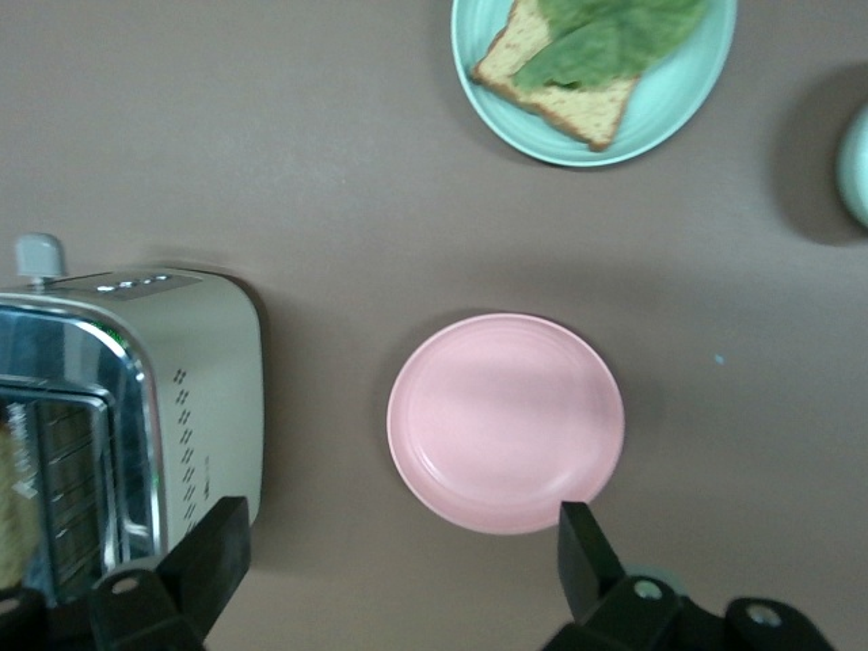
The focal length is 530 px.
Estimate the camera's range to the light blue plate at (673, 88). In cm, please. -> 39.4 centimetres.
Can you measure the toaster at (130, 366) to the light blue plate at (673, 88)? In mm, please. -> 416 millimetres.
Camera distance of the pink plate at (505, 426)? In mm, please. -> 466 millimetres.
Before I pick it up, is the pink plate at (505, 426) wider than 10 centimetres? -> Yes.
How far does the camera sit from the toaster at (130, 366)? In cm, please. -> 28.9 centimetres.
